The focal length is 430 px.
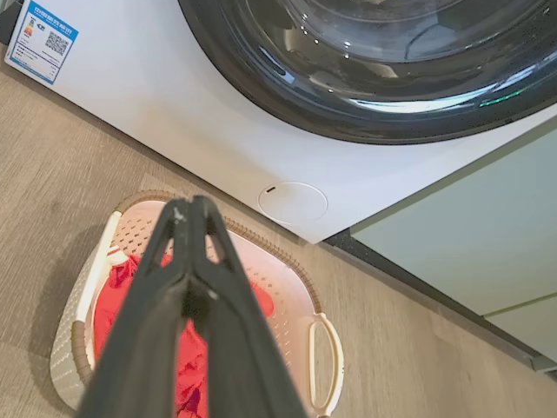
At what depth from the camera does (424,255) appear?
83.9cm

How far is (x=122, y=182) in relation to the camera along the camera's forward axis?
60.7 cm

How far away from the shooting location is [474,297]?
0.963m

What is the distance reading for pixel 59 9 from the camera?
1.488 ft

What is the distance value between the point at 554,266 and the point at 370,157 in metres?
0.461

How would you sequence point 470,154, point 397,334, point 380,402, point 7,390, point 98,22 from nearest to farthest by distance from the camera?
point 7,390 → point 98,22 → point 470,154 → point 380,402 → point 397,334

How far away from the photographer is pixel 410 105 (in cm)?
51.3

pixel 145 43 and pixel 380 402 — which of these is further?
pixel 380 402

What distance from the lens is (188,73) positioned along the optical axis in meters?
0.520

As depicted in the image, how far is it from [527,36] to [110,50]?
465mm

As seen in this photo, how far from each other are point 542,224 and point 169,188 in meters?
0.597

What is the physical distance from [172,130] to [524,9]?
0.438 m

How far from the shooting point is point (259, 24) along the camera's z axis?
44.6 centimetres

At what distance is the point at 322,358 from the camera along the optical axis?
1.710ft

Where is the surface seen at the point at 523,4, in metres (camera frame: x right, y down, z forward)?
(0.245, -0.205, 0.446)

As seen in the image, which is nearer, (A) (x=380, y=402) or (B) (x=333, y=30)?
(B) (x=333, y=30)

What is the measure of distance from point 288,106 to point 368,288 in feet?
1.728

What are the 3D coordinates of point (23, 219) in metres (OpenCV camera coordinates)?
(-0.311, 0.016, 0.480)

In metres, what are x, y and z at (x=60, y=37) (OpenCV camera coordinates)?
(-0.276, -0.218, 0.485)

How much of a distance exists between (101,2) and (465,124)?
1.458 feet

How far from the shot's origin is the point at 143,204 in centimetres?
44.6

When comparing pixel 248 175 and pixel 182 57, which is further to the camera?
pixel 248 175

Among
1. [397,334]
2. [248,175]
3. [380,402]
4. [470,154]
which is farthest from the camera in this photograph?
[397,334]
